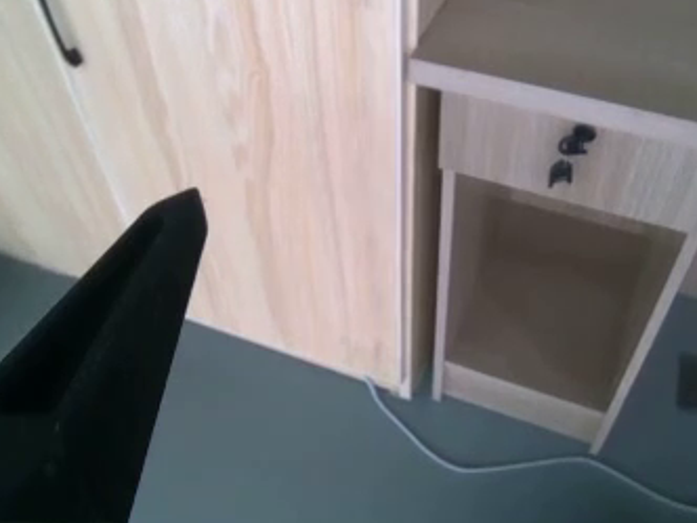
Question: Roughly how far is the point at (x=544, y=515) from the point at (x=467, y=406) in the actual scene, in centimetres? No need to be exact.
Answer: 17 centimetres

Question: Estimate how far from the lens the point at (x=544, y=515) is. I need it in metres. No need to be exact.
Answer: 0.87 metres

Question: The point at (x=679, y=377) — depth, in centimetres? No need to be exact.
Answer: 96 centimetres

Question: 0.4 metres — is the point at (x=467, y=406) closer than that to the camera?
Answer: no

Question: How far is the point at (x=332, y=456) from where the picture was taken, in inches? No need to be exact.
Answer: 37 inches

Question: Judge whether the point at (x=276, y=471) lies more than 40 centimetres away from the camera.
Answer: yes

